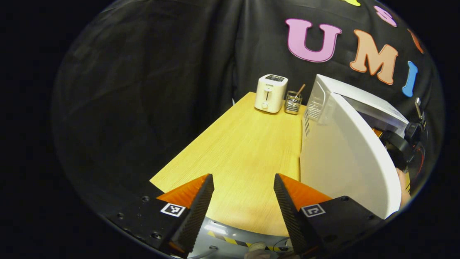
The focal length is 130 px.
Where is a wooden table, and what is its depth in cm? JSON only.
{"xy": [249, 154], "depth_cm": 38.5}
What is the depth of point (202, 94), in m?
0.695
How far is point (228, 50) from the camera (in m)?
0.700
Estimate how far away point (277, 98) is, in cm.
58.4
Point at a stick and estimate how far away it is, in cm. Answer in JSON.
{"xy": [300, 90], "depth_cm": 68.9}
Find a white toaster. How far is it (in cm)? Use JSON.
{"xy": [270, 93], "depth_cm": 56.7}
